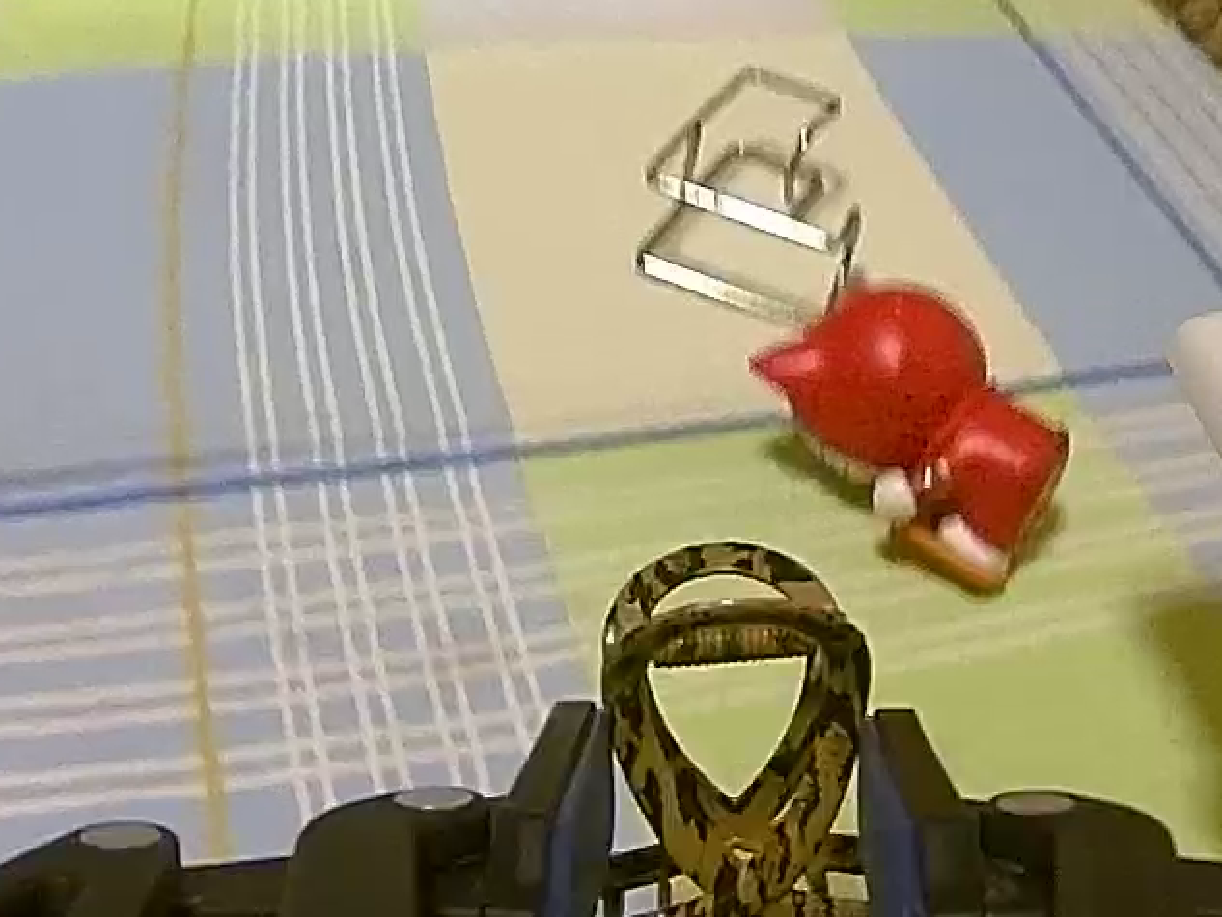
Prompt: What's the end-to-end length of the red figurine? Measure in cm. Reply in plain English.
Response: Probably 6.5 centimetres.

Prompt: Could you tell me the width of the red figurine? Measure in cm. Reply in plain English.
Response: Around 3.7 centimetres, I'd say.

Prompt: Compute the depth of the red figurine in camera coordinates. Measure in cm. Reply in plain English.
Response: Around 31.1 centimetres.

